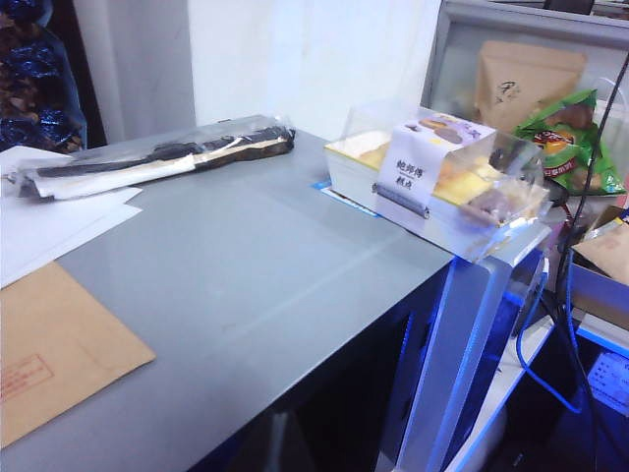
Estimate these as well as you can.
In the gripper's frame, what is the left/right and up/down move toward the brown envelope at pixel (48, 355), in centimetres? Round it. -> The gripper should go 10 cm left and 5 cm down.
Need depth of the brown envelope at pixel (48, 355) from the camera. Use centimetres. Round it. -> Estimated at 18 cm.
